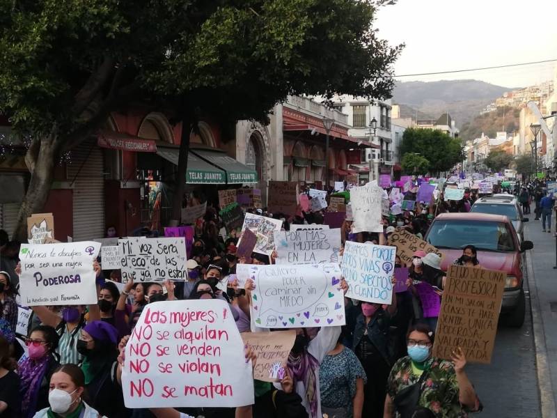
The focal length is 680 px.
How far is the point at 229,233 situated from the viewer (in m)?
15.3

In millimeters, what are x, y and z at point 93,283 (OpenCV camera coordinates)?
(-1649, 668, 6086)

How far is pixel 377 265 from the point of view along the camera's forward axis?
6.47 m

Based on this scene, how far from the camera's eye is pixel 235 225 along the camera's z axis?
15.7m

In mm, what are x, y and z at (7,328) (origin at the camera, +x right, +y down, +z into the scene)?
(-2319, 1021, 5836)

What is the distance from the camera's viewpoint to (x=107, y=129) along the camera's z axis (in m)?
16.2

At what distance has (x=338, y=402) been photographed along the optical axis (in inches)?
196

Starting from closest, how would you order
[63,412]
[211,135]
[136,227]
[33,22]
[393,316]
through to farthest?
[63,412] < [393,316] < [33,22] < [136,227] < [211,135]

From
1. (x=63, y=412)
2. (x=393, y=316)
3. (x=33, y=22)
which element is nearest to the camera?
(x=63, y=412)

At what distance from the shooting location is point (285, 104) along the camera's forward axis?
31.4m

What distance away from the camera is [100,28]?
10383 mm

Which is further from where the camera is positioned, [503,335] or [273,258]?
[503,335]

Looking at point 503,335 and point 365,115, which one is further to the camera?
point 365,115

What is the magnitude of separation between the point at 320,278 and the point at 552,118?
265 feet

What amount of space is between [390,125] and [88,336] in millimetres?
72040

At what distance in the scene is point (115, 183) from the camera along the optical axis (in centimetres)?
1767

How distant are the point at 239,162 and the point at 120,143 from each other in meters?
8.95

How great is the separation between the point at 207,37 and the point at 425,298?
19.9 feet

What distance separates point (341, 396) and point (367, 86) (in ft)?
36.4

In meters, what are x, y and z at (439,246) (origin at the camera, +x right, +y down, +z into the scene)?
(2.68, 0.62, 11.33)

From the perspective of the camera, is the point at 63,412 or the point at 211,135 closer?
the point at 63,412

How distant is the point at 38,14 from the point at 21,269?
532 centimetres

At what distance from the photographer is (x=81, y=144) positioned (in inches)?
637
